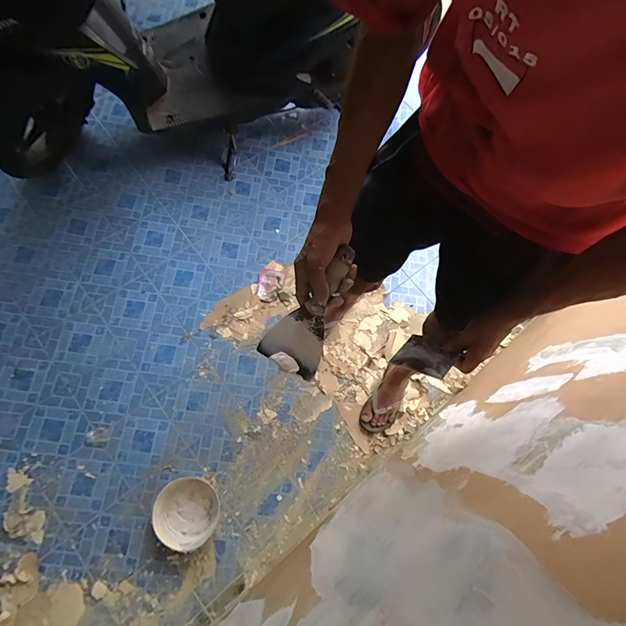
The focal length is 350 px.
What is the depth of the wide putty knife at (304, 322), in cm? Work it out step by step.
Edges: (354, 251), (278, 366)
Actual size parallel to the image plane ≈ 20.1 cm
Size in pixels = √((354 - 278)² + (366 - 251)²) = 138 px
Distance from the camera = focal length × actual size / size in pixels = 350 × 20.1 / 138 = 51.0 cm
